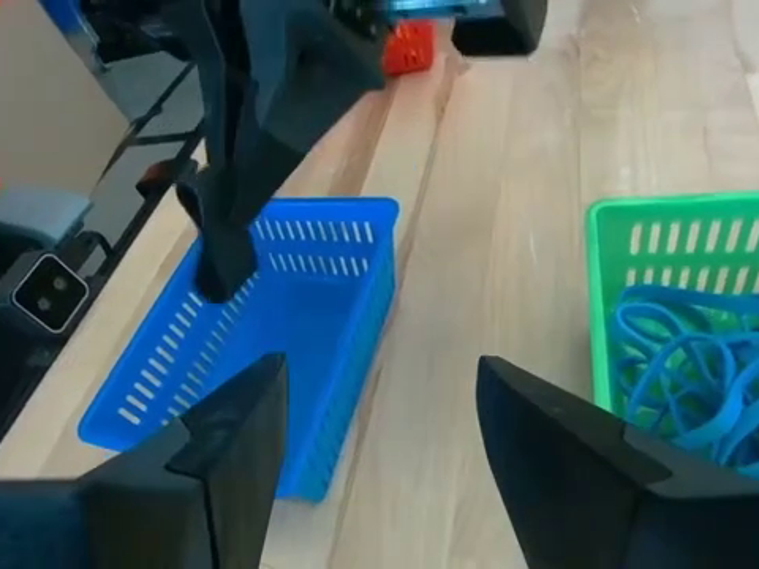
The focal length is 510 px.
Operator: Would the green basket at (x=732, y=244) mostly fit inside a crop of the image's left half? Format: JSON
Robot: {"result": "no"}
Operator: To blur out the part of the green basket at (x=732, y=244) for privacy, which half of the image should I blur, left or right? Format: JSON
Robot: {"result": "right"}
